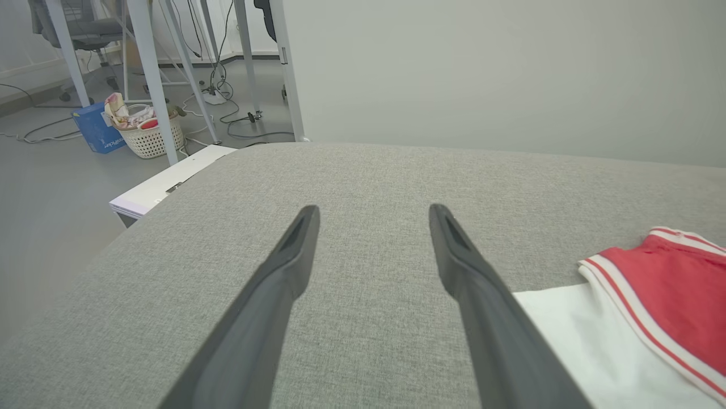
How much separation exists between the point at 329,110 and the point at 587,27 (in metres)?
0.51

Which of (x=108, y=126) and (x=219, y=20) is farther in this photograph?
(x=219, y=20)

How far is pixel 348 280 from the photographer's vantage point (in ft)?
0.70

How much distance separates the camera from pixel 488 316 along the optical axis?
2.48 inches

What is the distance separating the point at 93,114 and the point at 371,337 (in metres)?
1.60

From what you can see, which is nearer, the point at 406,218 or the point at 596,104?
the point at 406,218

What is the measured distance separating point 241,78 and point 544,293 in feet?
8.42

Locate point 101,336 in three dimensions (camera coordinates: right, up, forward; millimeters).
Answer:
(-188, -102, 190)

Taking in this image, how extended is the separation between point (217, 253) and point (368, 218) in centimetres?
14.1

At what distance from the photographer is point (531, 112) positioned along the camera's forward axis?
21.71 inches

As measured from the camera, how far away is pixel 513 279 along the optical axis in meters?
0.21

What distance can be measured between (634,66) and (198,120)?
5.720 feet

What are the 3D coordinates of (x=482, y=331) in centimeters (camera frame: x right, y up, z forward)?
(2.7, -3.1, 6.2)

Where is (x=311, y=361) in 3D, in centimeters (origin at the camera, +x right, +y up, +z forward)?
(-3.1, -10.4, 17.0)

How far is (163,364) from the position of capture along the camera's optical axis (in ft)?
0.57

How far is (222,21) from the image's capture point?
233.9cm

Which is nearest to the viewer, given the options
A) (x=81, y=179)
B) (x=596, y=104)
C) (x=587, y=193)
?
(x=587, y=193)

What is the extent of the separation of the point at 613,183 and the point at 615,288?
0.574ft

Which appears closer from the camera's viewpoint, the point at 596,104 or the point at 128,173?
the point at 596,104

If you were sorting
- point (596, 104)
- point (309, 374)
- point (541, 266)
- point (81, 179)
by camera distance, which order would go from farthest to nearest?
point (81, 179) > point (596, 104) > point (541, 266) > point (309, 374)

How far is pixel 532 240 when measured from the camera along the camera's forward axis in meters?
0.24

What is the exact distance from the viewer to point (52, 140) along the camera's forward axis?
58.94 inches

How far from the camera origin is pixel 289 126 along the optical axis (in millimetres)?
1461
